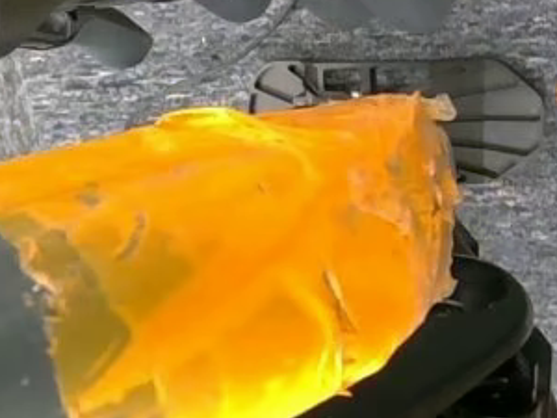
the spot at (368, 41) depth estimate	0.653 meters.
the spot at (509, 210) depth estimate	0.666 meters.
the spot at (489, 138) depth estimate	0.637 meters.
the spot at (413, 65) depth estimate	0.642 meters.
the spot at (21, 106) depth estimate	0.804 meters.
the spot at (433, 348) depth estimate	0.248 meters.
